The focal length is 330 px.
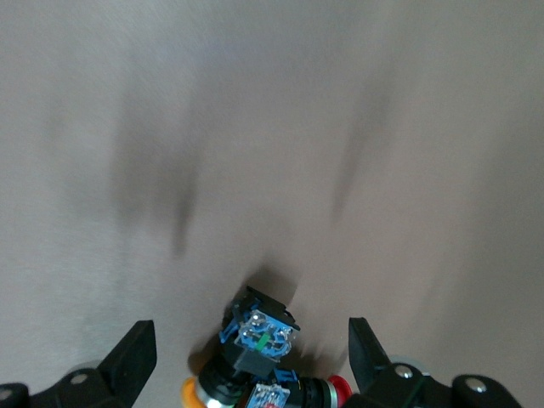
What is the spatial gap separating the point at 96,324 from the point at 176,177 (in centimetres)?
10.0

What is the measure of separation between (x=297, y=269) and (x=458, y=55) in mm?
173

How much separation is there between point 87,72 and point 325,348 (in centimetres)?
23.2

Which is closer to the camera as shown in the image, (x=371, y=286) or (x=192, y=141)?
(x=192, y=141)

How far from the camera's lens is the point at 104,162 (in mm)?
169

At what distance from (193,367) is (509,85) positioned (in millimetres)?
290

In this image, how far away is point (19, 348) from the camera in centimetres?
18.4

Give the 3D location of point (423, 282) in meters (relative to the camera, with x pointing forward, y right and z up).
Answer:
(0.255, 0.117, -0.060)

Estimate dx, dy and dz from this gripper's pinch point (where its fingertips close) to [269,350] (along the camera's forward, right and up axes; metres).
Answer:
(0.027, 0.008, -0.025)

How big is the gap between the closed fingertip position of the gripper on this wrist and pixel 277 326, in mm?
28

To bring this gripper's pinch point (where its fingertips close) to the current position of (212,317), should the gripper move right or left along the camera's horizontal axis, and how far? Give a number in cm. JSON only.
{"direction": "left", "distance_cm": 2.9}

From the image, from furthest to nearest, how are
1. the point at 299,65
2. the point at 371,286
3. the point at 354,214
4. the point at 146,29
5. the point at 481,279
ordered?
the point at 481,279, the point at 371,286, the point at 354,214, the point at 299,65, the point at 146,29

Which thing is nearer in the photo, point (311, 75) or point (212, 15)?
point (212, 15)

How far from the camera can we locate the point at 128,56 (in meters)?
0.160

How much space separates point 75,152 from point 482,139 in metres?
0.258

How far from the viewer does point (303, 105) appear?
191 millimetres

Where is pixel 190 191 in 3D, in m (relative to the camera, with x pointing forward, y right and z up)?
(0.186, -0.047, 0.008)

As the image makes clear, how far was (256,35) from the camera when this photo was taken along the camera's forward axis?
0.173m

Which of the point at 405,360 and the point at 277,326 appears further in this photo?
the point at 405,360

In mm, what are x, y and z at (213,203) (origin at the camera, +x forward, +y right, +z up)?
(192, -35, 1)

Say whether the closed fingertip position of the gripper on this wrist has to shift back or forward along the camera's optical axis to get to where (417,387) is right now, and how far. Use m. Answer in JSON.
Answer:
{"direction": "back", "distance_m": 0.067}

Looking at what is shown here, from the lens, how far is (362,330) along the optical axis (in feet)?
0.434

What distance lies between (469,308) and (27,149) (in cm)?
33.1

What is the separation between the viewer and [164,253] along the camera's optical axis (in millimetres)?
192

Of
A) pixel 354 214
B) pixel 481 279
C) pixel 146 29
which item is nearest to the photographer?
pixel 146 29

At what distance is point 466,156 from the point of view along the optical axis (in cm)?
23.3

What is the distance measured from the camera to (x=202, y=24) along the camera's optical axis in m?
0.165
